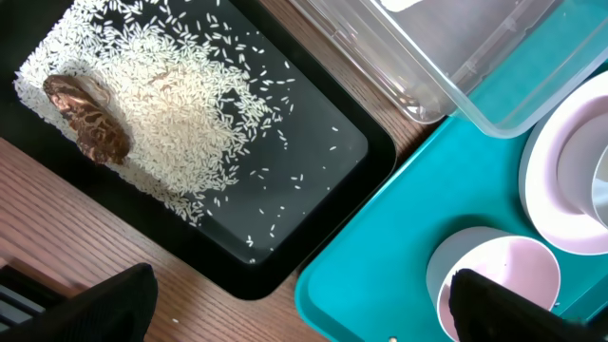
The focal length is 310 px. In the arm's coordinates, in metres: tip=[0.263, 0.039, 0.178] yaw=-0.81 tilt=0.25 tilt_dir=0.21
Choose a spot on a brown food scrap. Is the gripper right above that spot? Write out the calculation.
Brown food scrap: at (86, 114)
Spot straight below the gripper: (276, 159)
Gap right in the image: about -0.140 m
Gap up in the image: about 0.041 m
Image right, in the arm's axes = (cos(yaw), sin(yaw)) = (cos(-0.81), sin(-0.81)) = (0.689, -0.724)
Image up, in the arm's axes = (-sin(yaw), cos(yaw)) = (0.724, 0.689)
Move = gap right * image right + gap up * image up = -0.140 * (0.689, -0.724) + 0.041 * (0.724, 0.689) = (-0.067, 0.130) m
Goal = tip + move = (0.263, 0.039) + (-0.067, 0.130) = (0.196, 0.169) m
Length of the move = sqrt((-0.067)^2 + 0.130^2) = 0.146 m
Lined up (within 0.02 m)? 0.146 >= 0.02, so no
